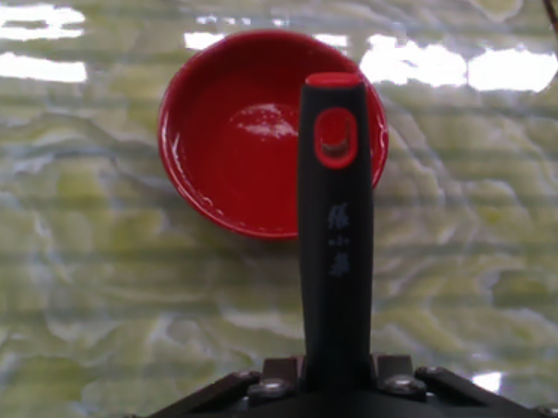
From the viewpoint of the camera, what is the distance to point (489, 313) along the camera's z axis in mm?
508

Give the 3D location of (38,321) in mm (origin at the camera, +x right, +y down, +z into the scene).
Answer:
(-161, 76, 485)

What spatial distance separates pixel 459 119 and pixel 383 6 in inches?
4.75

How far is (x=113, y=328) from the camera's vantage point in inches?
19.13

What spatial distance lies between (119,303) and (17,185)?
4.50 inches

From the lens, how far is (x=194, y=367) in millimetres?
482

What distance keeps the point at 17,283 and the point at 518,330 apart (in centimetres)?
36.2

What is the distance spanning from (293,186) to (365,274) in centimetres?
36.9

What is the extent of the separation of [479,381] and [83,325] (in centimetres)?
28.3

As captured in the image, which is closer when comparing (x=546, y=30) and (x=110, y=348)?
(x=110, y=348)

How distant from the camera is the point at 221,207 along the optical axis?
19.39 inches

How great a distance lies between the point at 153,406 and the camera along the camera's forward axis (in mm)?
473

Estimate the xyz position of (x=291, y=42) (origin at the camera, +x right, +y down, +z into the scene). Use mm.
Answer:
(9, -125, 505)

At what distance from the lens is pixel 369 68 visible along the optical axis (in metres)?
0.560

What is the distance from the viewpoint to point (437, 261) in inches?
20.34

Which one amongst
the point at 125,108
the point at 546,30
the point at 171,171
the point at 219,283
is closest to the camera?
the point at 171,171

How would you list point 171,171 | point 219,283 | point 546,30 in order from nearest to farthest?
point 171,171, point 219,283, point 546,30

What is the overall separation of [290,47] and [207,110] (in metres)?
0.078

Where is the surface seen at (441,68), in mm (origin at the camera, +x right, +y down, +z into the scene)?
(139, -121, 566)

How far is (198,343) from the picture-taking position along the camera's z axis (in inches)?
19.15

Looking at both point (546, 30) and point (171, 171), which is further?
point (546, 30)

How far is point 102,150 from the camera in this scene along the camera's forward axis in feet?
1.715
